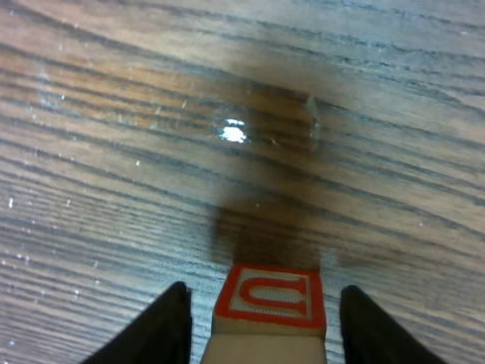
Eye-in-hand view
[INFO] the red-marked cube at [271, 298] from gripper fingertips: 0.3 cm
